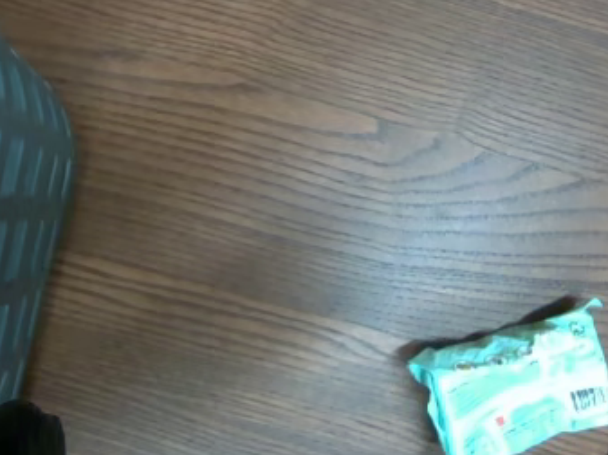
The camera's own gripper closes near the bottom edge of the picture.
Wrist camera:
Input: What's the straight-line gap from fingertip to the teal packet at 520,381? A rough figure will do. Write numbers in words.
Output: Twenty-seven centimetres.
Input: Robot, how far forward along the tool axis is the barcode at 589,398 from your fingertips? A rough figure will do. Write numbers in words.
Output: Nineteen centimetres.
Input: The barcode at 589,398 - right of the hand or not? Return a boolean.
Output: True
